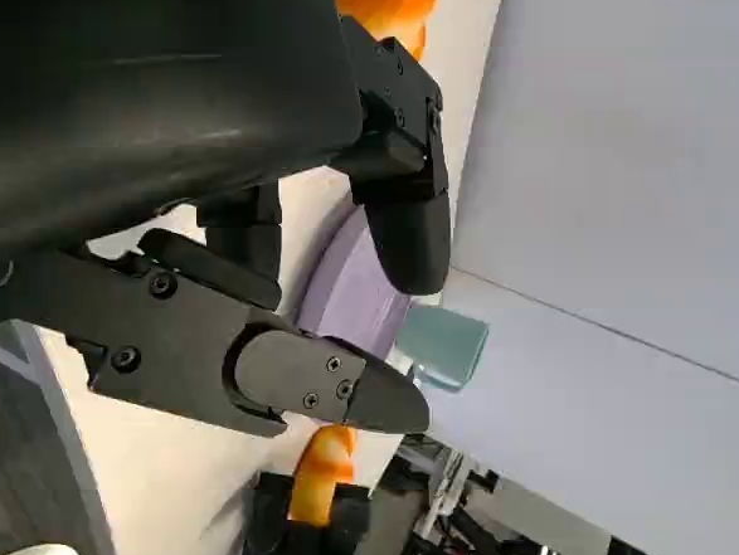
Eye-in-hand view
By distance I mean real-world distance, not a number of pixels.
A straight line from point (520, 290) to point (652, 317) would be 16.0 centimeters long.
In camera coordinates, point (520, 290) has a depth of 67.1 centimeters.
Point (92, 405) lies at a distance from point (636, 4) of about 54.5 centimeters.
